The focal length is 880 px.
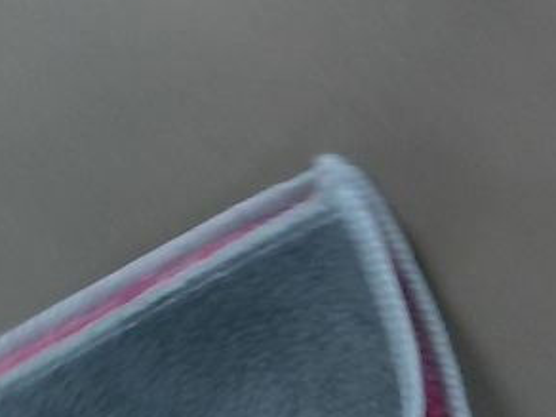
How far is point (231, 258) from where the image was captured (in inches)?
8.81

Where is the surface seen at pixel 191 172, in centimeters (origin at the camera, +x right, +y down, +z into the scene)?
(-2.2, -0.9, 22.3)

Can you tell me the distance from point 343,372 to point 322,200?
0.149 feet

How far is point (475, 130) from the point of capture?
206 millimetres

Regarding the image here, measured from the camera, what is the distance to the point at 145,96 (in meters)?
0.222

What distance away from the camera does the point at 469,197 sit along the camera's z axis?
20.9 cm

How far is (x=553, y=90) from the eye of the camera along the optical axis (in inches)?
7.89

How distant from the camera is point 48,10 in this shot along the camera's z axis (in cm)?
22.4

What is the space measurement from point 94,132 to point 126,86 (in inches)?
0.59

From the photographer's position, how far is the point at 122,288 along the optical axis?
0.229m

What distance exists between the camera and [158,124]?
22.3cm

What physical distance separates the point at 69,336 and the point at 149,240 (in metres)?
0.034

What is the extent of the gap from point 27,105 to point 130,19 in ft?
0.119

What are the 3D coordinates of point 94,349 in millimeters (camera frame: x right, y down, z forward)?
(-48, 37, 231)

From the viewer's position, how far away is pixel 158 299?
8.96 inches

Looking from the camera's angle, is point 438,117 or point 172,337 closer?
point 438,117

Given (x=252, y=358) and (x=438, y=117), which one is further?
(x=252, y=358)

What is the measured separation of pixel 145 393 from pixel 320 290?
54mm

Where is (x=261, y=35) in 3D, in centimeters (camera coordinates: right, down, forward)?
(-0.4, -4.2, 21.3)
